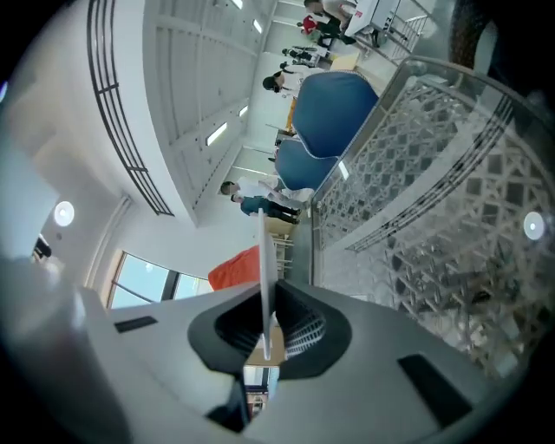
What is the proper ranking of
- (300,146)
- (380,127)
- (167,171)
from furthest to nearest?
(167,171), (300,146), (380,127)

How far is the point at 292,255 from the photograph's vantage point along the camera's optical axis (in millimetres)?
2637

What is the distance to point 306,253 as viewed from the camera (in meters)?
2.050

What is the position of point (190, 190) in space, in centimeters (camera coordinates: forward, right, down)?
(293.2, -219.1, -72.0)

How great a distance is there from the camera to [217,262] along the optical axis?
9.556 feet

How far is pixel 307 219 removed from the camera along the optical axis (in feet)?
7.856

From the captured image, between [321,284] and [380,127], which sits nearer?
[380,127]

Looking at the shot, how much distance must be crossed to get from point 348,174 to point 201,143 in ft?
12.086

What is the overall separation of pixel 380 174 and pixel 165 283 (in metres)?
4.039

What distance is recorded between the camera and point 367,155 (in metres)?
0.261

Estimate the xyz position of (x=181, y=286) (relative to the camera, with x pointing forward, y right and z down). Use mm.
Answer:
(2583, -2335, 1677)

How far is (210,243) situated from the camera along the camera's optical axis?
10.102 feet

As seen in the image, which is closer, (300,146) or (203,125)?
(300,146)

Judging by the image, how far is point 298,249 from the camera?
7.873ft

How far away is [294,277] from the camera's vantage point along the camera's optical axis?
221.7cm

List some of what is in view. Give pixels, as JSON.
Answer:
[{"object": "plate", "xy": [263, 260]}, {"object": "watermelon", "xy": [233, 268]}]

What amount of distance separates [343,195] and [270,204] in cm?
264.1

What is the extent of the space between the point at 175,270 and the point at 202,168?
2773 mm
